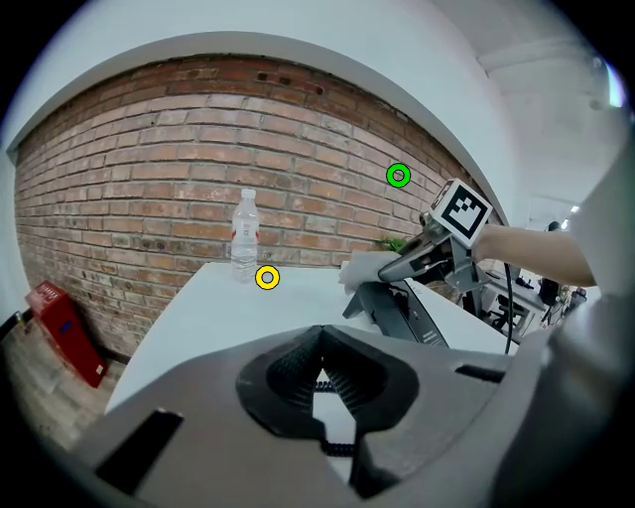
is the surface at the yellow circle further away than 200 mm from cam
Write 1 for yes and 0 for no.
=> 1
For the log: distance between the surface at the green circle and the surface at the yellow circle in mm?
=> The distance is about 636 mm.
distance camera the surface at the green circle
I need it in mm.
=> I'd estimate 543 mm.
